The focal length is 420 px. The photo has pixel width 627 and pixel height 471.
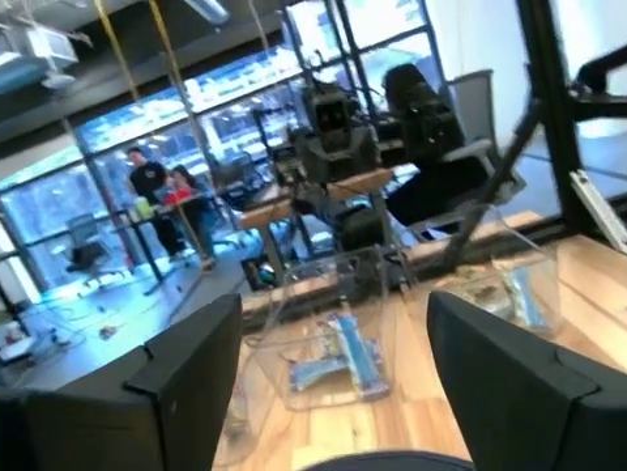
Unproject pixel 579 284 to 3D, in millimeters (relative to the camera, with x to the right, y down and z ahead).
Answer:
(363, 67, 588)

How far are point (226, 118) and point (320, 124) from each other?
4051 millimetres

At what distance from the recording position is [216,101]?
436.6cm

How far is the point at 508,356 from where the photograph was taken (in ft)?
0.23

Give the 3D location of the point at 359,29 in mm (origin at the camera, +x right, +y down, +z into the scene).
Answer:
(452, -2021, 4181)

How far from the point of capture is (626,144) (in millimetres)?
3599

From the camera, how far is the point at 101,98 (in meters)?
4.30

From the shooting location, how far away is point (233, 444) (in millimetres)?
508

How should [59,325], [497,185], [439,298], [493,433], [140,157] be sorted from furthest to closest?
1. [140,157]
2. [59,325]
3. [497,185]
4. [439,298]
5. [493,433]

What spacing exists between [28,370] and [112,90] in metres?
2.79

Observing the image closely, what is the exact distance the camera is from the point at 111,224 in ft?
15.44

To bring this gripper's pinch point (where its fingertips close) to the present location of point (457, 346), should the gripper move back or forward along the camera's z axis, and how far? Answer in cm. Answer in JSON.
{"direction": "back", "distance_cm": 2.1}

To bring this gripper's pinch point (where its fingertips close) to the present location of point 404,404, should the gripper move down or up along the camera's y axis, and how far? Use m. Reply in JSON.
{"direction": "down", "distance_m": 0.171}

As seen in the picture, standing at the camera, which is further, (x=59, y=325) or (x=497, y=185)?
(x=59, y=325)

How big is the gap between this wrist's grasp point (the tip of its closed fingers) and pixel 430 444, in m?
0.37

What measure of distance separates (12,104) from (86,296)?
2.20 meters

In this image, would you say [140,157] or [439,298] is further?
[140,157]

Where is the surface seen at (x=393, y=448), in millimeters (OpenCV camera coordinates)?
(80, 213, 423)

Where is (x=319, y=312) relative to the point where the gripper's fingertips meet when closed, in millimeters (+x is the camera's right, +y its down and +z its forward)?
(4, 119, 661)

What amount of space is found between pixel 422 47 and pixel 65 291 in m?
4.71

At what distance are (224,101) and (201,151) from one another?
56.7 centimetres

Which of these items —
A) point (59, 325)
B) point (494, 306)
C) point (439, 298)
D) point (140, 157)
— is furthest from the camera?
point (140, 157)

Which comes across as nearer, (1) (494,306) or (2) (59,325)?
(1) (494,306)

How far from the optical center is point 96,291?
4854 mm

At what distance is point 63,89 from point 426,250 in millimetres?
4740

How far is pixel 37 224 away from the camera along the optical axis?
4714 mm

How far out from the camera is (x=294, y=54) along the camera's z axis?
13.879ft
